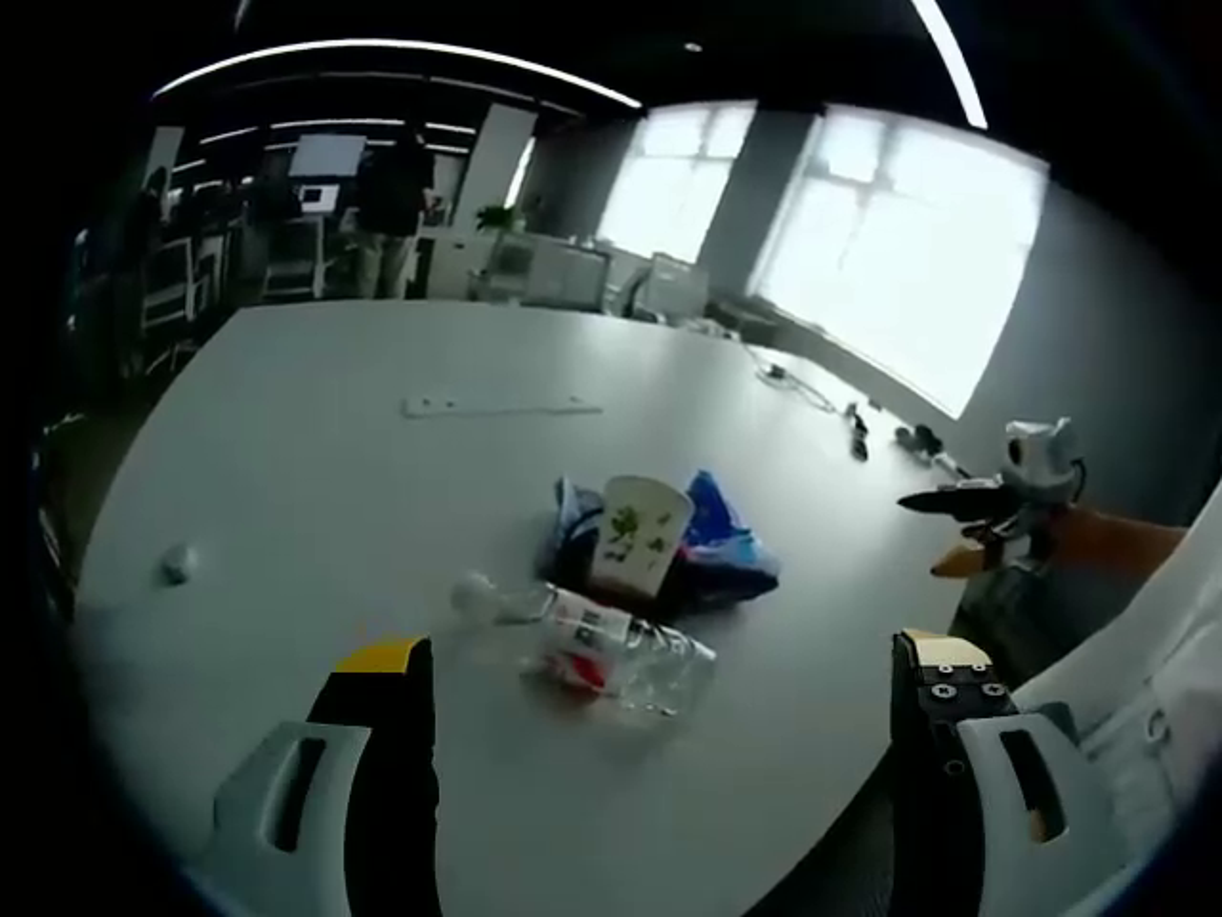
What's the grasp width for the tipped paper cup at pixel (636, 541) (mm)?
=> 60 mm.
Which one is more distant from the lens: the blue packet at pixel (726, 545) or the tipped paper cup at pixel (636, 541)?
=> The blue packet.
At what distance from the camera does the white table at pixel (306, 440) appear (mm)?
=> 326 mm.
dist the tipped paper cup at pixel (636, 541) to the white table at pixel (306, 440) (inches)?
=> 15.1 in.
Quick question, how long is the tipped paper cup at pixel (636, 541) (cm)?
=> 9.1 cm.
